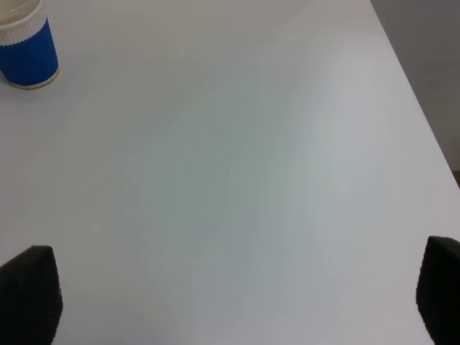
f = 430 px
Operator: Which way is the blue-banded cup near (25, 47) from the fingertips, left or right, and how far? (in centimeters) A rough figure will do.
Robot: Left: 20 centimeters.
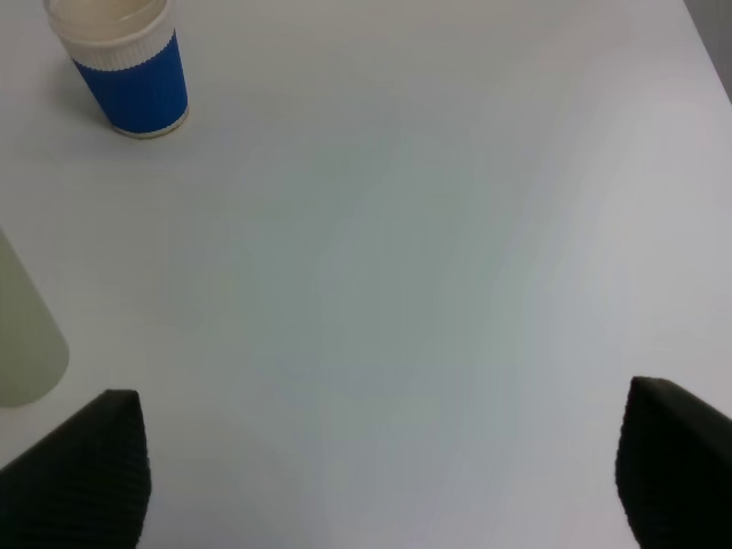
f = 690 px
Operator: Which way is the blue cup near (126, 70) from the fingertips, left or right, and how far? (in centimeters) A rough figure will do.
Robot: Left: 15 centimeters.
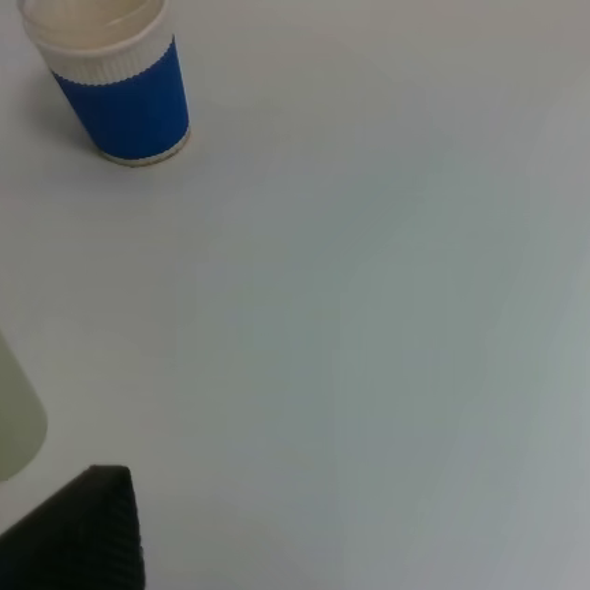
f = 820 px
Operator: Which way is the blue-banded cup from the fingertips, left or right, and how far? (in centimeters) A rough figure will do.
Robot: Left: 15 centimeters.
